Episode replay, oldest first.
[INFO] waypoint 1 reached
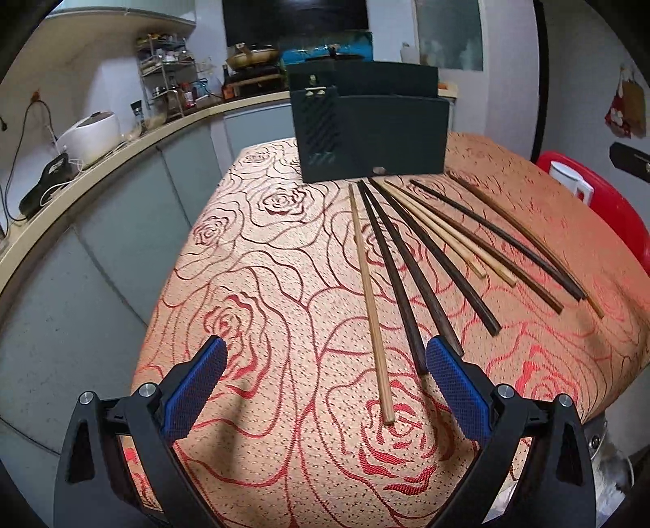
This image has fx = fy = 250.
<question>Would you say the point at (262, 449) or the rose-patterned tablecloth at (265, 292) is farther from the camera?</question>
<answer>the rose-patterned tablecloth at (265, 292)</answer>
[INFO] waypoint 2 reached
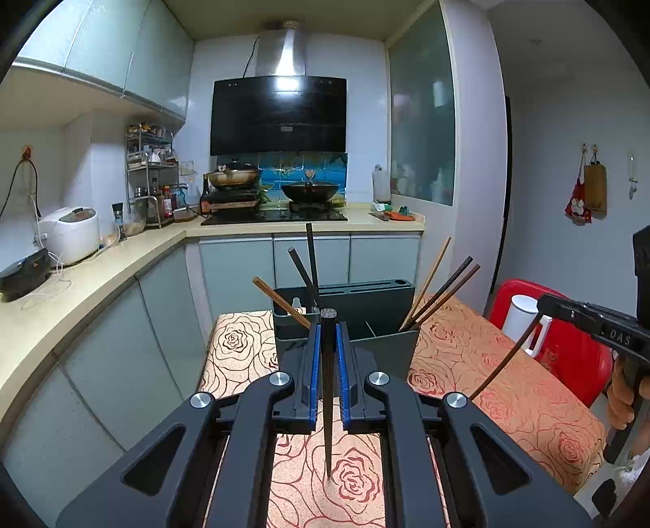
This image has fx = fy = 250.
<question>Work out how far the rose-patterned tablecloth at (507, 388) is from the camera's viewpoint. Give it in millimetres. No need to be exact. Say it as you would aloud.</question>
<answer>three hundred twenty-six millimetres</answer>
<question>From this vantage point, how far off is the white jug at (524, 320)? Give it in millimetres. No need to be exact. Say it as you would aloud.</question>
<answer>six hundred thirty-four millimetres</answer>
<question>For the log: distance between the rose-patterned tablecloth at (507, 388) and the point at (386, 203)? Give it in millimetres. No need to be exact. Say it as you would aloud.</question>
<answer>one thousand four hundred thirty-two millimetres</answer>
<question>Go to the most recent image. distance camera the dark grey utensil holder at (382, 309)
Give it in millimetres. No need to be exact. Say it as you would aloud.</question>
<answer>three hundred sixty-five millimetres</answer>
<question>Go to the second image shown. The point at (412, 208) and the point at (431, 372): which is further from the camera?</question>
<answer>the point at (412, 208)</answer>
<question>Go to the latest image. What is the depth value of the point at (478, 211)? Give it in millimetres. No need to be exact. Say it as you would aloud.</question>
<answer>nine hundred twenty-nine millimetres</answer>
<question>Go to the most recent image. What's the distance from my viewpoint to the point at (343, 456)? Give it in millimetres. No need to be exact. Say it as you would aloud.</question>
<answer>two hundred fifty-seven millimetres</answer>
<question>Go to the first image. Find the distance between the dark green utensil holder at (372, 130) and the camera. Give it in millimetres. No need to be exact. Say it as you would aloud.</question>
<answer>two hundred seventy-five millimetres</answer>
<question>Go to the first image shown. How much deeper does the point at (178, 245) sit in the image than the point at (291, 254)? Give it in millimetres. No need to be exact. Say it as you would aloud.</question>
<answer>five hundred forty-two millimetres</answer>
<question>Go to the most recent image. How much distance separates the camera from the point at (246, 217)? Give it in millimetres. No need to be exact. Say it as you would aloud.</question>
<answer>one thousand two hundred twenty-one millimetres</answer>
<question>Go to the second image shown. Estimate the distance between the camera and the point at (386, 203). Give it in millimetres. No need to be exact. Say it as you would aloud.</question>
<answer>one thousand five hundred ninety-five millimetres</answer>
